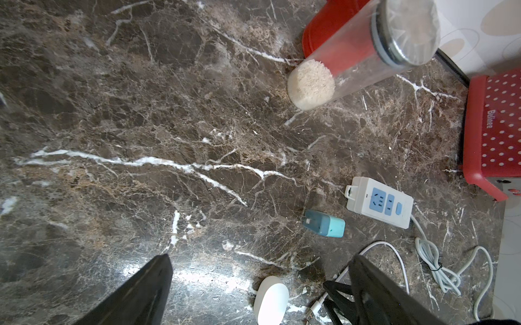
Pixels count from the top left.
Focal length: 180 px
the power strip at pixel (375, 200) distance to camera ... 30.6 centimeters
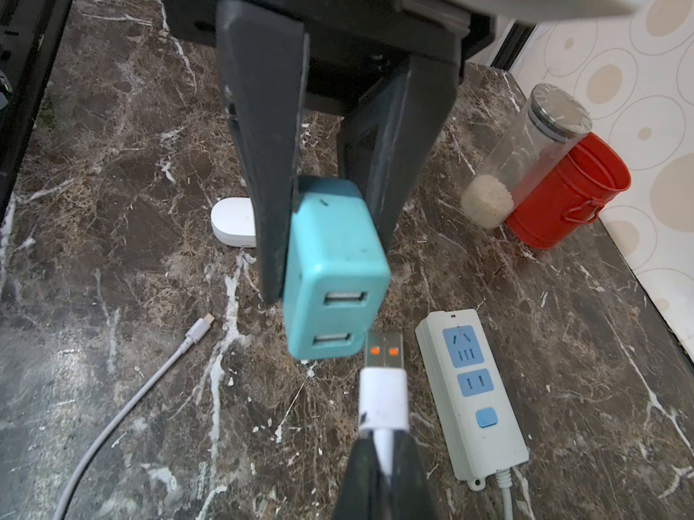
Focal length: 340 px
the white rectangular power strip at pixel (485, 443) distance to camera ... 27.6 centimeters
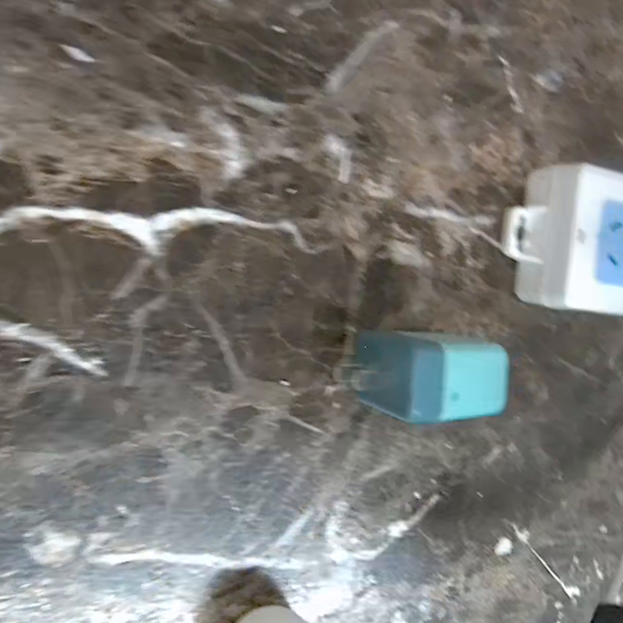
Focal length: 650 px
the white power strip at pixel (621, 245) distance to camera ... 28.9 centimeters
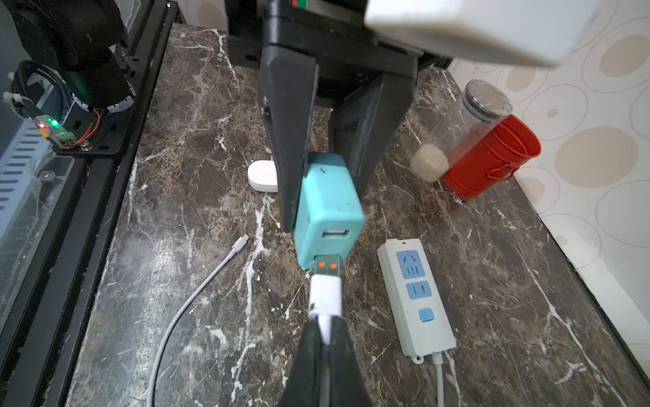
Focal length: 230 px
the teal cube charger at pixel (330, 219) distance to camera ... 9.4 centimeters
